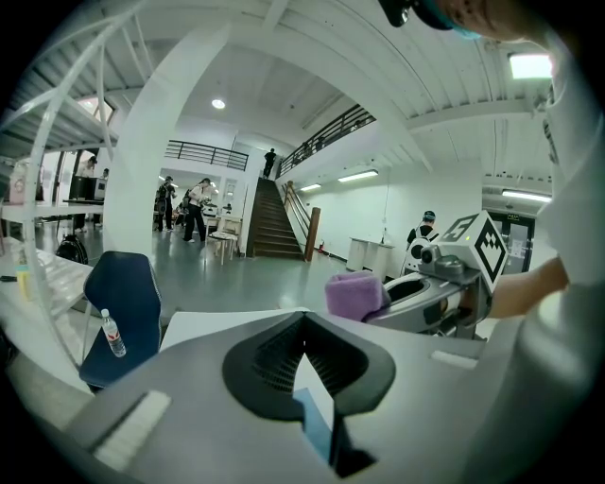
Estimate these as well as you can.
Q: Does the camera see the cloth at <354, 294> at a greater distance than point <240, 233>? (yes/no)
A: no
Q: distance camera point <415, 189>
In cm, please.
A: 232.3 centimetres
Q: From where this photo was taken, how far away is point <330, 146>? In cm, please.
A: 289.5 centimetres
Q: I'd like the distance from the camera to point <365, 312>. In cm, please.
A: 12.2 centimetres
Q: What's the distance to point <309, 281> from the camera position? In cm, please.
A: 211.8 centimetres
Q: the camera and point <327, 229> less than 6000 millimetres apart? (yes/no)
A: yes
